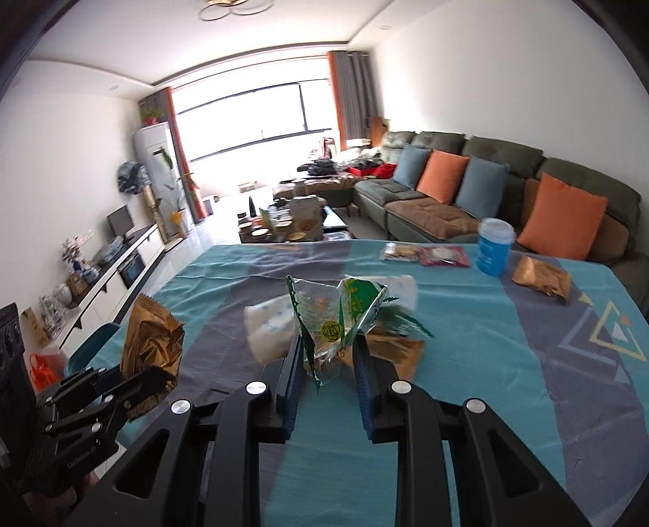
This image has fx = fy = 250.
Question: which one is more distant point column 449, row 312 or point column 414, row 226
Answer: point column 414, row 226

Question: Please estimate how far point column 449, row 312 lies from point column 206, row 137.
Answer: 5.37 meters

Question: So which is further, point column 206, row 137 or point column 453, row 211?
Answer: point column 206, row 137

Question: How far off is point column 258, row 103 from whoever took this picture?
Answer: 3.90 meters

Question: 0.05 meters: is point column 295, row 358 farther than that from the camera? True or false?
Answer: true

